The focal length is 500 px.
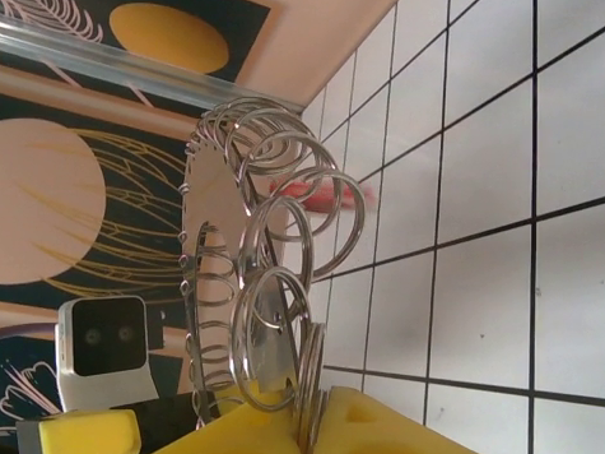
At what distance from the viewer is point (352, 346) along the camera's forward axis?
19.26 inches

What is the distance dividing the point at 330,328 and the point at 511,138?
29.2 cm

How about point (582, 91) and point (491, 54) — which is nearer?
point (582, 91)

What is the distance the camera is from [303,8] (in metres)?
0.652

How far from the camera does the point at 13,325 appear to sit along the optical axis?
70.7 centimetres

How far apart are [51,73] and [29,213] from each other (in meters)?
0.229

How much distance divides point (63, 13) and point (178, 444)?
81.6 cm

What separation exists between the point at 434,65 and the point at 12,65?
26.17 inches

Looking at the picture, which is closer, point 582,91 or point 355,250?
point 582,91

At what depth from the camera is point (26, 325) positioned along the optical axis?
70.7 centimetres

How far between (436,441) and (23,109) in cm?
86.2

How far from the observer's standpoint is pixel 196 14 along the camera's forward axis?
2.281 ft

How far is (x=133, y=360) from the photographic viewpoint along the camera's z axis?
27.3 centimetres

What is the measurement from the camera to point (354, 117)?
2.009ft

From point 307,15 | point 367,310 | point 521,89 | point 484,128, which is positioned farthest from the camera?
point 307,15

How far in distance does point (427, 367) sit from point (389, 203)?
16.8cm

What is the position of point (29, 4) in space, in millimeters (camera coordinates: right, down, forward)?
(-394, -321, 722)

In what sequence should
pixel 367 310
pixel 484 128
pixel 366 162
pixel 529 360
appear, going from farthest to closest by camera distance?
pixel 366 162 > pixel 367 310 > pixel 484 128 > pixel 529 360

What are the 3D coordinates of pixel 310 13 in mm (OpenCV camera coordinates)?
(10, -279, 661)

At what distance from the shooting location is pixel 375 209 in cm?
50.6

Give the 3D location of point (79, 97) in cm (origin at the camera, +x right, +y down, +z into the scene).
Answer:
(-35.8, -20.7, 80.4)

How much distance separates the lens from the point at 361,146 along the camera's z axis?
1.879 ft

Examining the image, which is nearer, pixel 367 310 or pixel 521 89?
pixel 521 89
